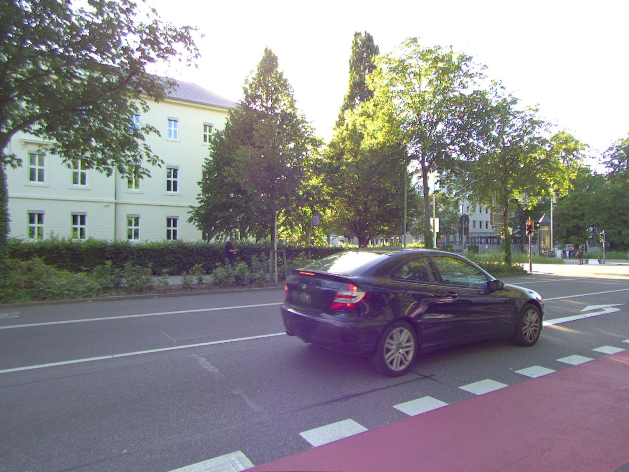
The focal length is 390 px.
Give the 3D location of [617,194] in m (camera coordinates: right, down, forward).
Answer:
(43.22, -5.65, 57.21)

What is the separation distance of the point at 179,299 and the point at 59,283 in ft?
11.6

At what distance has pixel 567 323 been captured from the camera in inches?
293

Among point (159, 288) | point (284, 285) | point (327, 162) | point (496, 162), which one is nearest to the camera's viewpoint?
point (284, 285)

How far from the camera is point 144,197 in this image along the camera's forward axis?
3099 cm

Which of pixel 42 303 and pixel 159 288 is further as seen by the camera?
pixel 159 288

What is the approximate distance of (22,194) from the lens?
85.8 feet

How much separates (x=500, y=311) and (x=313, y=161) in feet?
62.3

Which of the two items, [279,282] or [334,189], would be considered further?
[334,189]

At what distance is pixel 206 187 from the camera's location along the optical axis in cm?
2545

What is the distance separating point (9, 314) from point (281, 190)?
9419 mm

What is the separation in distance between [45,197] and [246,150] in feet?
70.4

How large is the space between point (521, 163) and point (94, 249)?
20.5 metres

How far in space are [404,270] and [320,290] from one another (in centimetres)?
126

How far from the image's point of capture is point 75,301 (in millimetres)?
9923

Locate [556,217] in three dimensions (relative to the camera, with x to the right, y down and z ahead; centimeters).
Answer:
(3492, -258, 5752)

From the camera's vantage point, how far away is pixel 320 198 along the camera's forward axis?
22.9m

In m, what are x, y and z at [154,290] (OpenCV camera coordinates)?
(-4.88, 1.59, 11.59)

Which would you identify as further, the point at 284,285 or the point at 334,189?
the point at 334,189

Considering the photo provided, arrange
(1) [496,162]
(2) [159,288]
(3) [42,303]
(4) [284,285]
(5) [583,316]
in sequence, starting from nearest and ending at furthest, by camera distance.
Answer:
1. (4) [284,285]
2. (5) [583,316]
3. (3) [42,303]
4. (2) [159,288]
5. (1) [496,162]

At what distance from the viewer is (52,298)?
9968 mm

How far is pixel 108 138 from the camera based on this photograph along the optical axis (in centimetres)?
1068

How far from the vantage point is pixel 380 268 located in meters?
5.65
